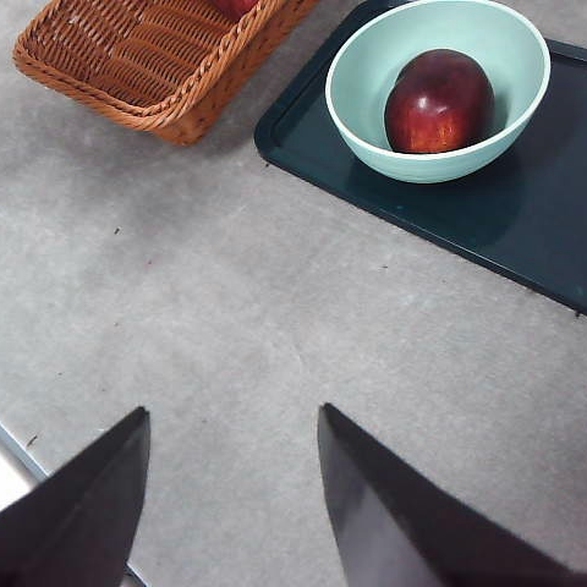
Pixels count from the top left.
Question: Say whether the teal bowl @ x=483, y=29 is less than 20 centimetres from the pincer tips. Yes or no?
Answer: no

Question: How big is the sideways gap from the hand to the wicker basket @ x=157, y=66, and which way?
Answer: 6.2 centimetres left

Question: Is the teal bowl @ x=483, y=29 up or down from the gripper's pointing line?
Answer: up

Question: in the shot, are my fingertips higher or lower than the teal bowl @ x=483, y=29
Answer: lower

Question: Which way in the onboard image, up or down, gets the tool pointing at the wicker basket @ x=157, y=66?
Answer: up

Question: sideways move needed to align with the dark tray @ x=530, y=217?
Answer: 17.2 centimetres right

